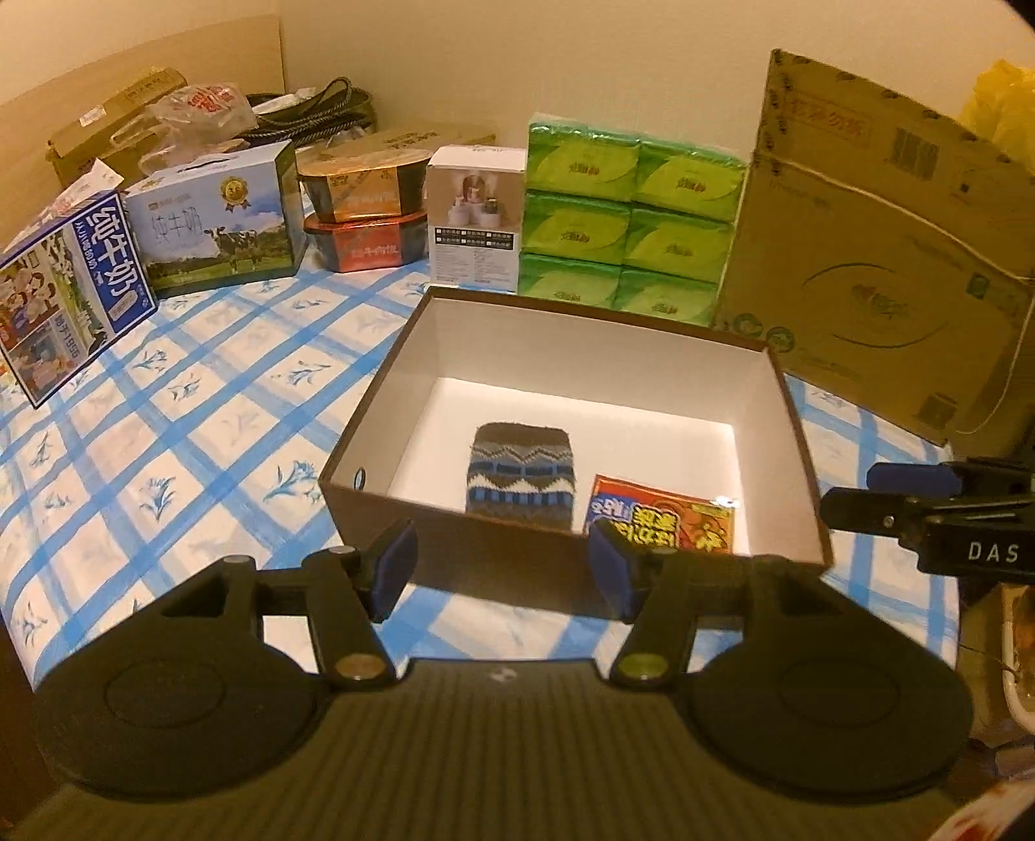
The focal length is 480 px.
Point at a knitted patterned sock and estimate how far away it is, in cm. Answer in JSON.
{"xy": [521, 476], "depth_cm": 41.3}
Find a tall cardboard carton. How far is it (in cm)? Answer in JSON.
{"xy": [874, 259], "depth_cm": 40.5}
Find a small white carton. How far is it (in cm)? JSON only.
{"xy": [476, 220], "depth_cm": 60.3}
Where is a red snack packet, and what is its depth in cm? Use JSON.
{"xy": [660, 521], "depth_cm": 40.1}
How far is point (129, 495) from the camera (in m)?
0.386
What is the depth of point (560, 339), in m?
0.463
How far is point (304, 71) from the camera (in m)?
1.246
